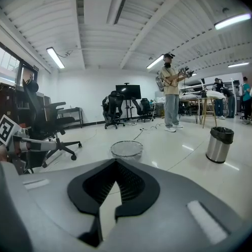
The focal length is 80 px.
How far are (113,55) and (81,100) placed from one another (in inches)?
97.74

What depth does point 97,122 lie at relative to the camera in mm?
3415

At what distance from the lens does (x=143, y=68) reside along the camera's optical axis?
3757 millimetres

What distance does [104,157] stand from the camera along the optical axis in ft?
2.81

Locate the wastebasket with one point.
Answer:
[127, 149]

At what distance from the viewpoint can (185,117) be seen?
9.870 ft

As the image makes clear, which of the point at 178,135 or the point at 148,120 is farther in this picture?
the point at 148,120

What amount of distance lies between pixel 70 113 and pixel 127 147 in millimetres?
3373

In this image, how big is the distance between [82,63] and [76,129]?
9.294 ft

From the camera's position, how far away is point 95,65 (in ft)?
9.57

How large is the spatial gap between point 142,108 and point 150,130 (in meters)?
2.54

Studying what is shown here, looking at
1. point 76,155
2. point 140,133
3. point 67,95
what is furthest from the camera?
point 67,95

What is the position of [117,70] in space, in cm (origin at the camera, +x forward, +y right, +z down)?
(339.3, -36.3, -292.3)

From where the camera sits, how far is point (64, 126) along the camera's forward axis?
0.77m

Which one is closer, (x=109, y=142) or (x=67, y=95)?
(x=109, y=142)

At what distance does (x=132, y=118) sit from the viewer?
3.85 meters

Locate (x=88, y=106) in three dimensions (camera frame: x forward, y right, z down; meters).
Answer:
(3.172, -1.710, -0.910)

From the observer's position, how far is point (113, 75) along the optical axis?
336.6cm

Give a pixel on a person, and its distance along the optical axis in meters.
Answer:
[172, 93], 1.390 meters
